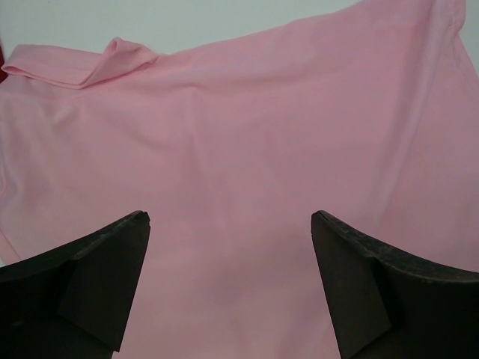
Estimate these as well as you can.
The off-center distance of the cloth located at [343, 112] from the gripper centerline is 11.8 cm to the right.
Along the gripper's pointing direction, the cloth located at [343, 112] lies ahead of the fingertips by 18.1 cm.
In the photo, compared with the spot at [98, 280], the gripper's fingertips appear higher.
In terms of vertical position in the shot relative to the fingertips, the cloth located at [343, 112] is further up.
